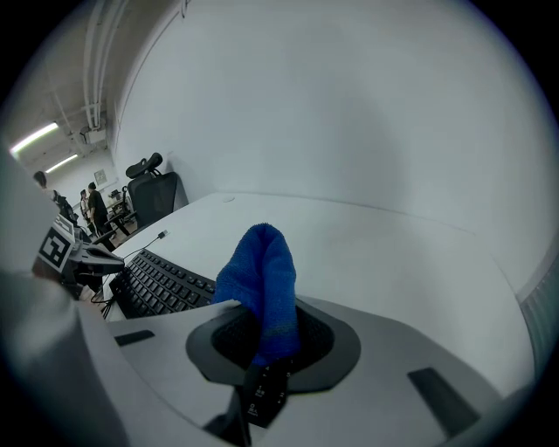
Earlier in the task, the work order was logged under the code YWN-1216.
**Question:** Given pixel 208,176 and pixel 254,286, return the one farther from the camera.
**Answer:** pixel 208,176

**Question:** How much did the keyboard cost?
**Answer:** Can't tell from the photo.

**Question:** Going by depth from the camera, is pixel 170,260 the nearer one relative to the blue cloth near 260,271?
**Answer:** no

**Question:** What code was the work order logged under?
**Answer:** YWN-1216

**Question:** Depth estimate for pixel 359,228, please. Measure in millimetres.
**Answer:** 271

**Question:** At what distance from the camera does pixel 288,134 appear? Measure in millimetres.
**Answer:** 368

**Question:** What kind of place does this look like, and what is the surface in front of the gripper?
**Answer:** It looks like an office or workshop, with a plain white tabletop in front of the gripper.

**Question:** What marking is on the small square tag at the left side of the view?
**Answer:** It has a black-and-white blocky pattern, like a fiducial marker.

